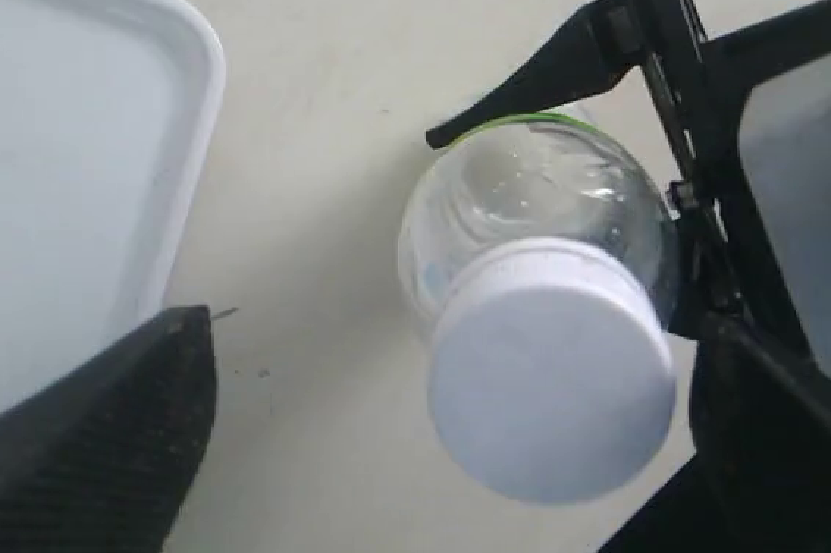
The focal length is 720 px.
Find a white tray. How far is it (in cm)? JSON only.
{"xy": [107, 68], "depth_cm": 30.0}
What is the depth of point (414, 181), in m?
0.34
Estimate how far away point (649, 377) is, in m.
0.12
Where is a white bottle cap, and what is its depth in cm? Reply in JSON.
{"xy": [554, 380], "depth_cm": 12.1}
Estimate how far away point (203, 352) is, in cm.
11.4
